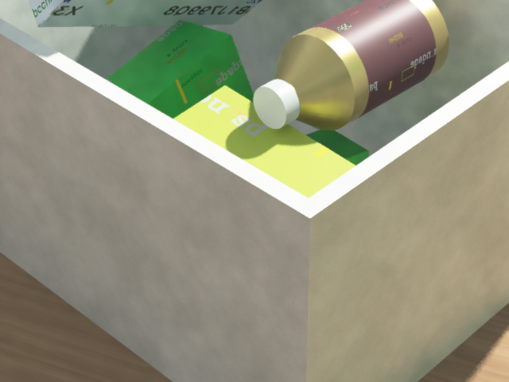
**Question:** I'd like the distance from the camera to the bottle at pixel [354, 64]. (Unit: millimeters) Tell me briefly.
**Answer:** Depth: 828 millimetres.

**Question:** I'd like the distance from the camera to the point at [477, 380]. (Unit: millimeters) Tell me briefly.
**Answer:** Depth: 878 millimetres.

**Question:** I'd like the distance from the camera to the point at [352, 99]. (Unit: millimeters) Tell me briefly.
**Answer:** Depth: 830 millimetres.

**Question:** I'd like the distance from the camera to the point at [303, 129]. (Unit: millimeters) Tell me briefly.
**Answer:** Depth: 1105 millimetres.

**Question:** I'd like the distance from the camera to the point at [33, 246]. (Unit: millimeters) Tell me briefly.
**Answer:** Depth: 939 millimetres.

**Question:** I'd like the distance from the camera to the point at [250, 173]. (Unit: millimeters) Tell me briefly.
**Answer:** Depth: 704 millimetres.

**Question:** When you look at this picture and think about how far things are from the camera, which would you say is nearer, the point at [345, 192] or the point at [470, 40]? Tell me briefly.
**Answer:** the point at [345, 192]

